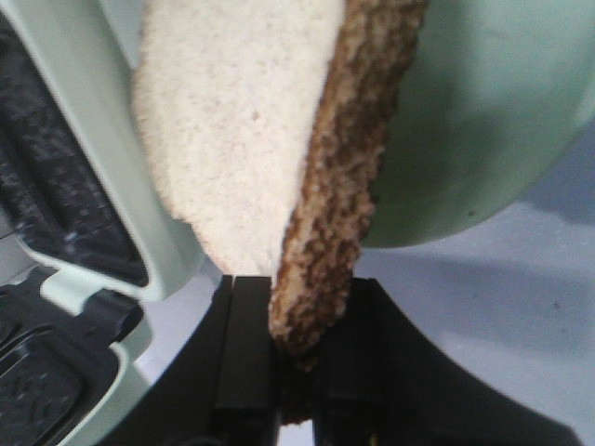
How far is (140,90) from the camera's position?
17.0 cm

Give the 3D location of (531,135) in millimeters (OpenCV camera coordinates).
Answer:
(54, -16, 106)

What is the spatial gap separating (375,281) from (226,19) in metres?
0.080

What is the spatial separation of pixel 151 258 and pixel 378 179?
0.394 feet

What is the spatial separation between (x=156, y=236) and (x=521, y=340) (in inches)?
5.79

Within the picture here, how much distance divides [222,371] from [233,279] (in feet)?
0.127

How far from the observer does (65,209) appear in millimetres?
252

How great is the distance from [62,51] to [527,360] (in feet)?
0.658

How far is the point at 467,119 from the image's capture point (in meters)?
0.106

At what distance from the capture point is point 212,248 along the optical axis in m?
0.159

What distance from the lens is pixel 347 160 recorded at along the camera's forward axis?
77mm

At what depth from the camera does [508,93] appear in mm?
102

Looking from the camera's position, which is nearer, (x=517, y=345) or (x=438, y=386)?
(x=438, y=386)

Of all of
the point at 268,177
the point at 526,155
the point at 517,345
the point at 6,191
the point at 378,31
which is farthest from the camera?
the point at 6,191

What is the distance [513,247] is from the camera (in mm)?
139

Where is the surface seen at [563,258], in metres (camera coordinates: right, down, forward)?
(0.075, 0.016, 0.130)

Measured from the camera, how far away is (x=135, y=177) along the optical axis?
0.193 meters

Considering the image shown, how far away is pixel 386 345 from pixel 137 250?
143 mm

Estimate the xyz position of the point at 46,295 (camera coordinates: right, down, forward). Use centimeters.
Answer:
(-16.3, 6.0, 29.7)

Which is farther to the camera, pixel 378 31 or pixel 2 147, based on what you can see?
pixel 2 147

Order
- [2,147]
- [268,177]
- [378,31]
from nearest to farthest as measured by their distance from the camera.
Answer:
[378,31]
[268,177]
[2,147]

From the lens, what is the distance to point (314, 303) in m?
0.087

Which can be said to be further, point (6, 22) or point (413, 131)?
point (6, 22)
